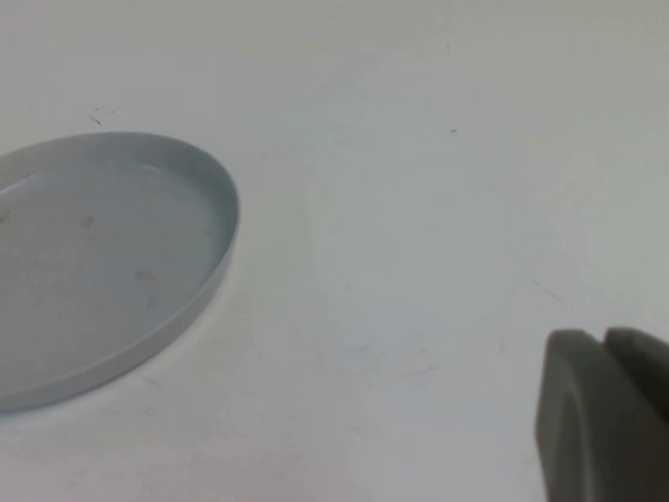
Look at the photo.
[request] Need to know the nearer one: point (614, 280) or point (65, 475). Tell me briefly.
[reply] Looking at point (614, 280) and point (65, 475), the camera sits closer to point (65, 475).
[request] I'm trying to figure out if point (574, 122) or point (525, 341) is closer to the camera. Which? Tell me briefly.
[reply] Of point (574, 122) and point (525, 341), the shallower in depth is point (525, 341).
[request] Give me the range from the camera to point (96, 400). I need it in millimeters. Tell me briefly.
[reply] From the lens, point (96, 400) is about 304 mm away.
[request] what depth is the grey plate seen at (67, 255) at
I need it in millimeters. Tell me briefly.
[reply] Along the camera's viewing axis, the grey plate seen at (67, 255) is 371 mm out.
